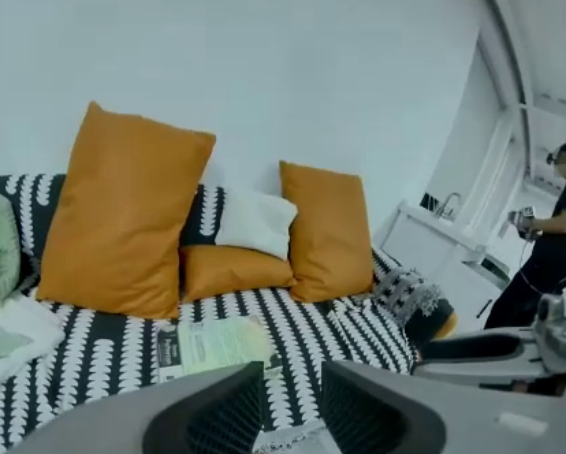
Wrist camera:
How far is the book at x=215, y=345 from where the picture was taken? 38.8 centimetres.
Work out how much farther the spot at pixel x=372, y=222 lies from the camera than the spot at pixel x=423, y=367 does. 105.2 centimetres.
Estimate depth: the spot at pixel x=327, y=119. 78.9 centimetres.
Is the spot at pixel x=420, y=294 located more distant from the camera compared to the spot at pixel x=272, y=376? Yes.
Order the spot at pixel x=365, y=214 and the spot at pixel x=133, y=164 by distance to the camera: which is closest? The spot at pixel x=133, y=164.
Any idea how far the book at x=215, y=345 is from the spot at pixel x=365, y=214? 75.4 centimetres.
